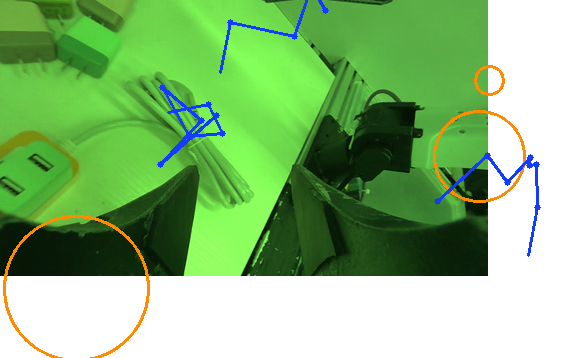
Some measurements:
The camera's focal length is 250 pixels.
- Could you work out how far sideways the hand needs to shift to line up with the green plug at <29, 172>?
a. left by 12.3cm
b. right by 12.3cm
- a. left by 12.3cm
